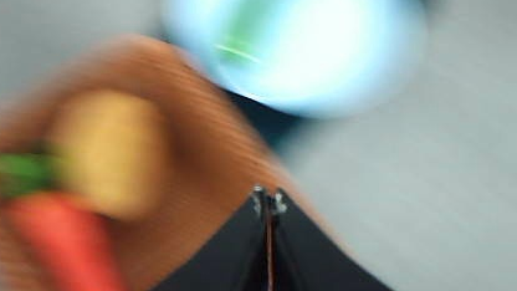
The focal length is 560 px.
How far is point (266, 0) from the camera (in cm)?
54.7
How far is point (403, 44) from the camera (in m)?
0.52
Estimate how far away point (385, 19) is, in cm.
53.4
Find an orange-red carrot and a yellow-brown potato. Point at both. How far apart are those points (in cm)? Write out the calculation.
Orange-red carrot: pixel (65, 235), depth ~ 39.7 cm
Yellow-brown potato: pixel (106, 137), depth ~ 40.9 cm
Difference across the image ~ 7.2 cm
Depth difference = 40.9 - 39.7 = 1.2 cm
Total distance = sqrt(difference across the image**2 + depth difference**2) = sqrt(7.2**2 + 1.2**2) = 7.3 cm
